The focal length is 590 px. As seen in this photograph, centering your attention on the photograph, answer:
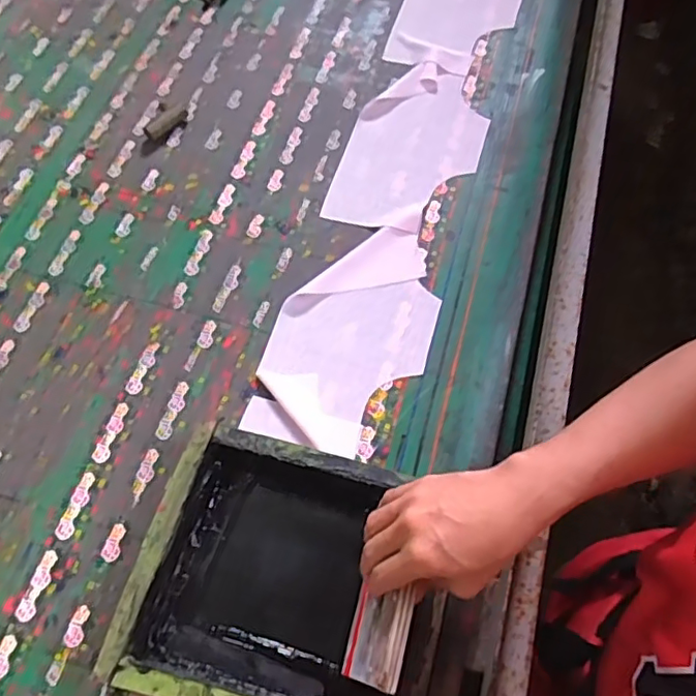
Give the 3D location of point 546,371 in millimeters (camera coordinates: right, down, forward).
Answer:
(215, 27, 620)

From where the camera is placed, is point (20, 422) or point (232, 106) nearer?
point (20, 422)

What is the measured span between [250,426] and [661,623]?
0.40 m

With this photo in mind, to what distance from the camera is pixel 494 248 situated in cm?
69.1

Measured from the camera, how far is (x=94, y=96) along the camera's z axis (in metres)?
0.86

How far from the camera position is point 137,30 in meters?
0.92

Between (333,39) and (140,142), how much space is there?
31.3cm

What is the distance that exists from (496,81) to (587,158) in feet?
0.59

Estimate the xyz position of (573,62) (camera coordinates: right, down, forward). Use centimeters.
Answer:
(32.4, -40.5, 84.0)

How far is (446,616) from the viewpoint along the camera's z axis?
0.48 meters

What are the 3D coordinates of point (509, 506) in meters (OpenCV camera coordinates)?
(0.116, 0.113, 0.410)

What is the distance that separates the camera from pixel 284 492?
0.57 metres

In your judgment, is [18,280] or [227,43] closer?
[18,280]

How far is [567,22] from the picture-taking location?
0.86m

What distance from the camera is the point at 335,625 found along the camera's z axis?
51.2 cm

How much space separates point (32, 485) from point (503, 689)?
48.0 centimetres

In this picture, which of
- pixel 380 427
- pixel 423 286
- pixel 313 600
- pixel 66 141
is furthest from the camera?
pixel 66 141

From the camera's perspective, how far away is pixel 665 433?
1.345ft

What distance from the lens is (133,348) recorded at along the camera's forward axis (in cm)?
66.8

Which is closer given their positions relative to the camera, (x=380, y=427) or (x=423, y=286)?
(x=380, y=427)

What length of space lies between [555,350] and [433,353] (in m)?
0.13

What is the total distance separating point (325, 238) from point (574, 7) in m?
0.55

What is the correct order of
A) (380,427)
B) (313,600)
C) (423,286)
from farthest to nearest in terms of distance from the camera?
(423,286), (380,427), (313,600)
